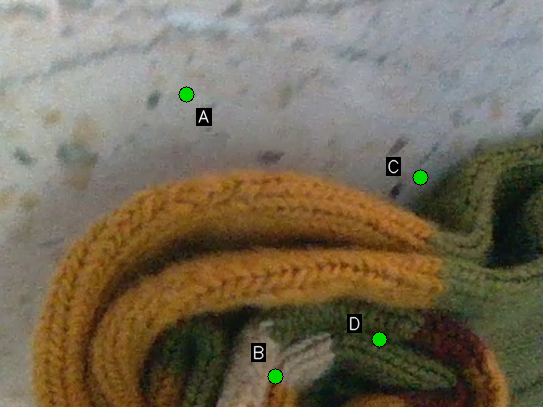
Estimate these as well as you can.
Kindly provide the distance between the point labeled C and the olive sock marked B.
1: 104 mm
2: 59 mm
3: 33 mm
3
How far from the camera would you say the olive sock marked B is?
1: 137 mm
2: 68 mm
2
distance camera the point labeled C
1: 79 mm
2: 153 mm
1
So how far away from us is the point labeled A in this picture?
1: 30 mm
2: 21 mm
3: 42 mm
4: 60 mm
4
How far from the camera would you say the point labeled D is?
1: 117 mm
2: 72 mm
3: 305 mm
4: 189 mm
2
